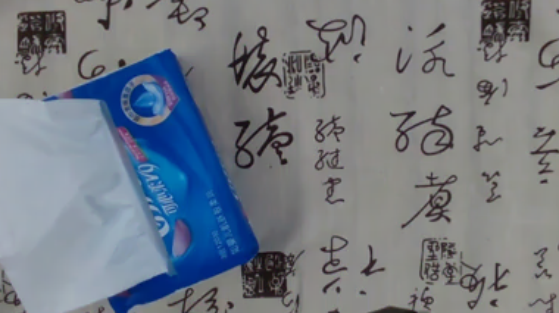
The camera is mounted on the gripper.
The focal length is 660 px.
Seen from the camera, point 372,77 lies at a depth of 17.1 inches.
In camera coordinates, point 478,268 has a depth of 17.3 inches.
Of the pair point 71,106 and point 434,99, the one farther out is point 434,99.
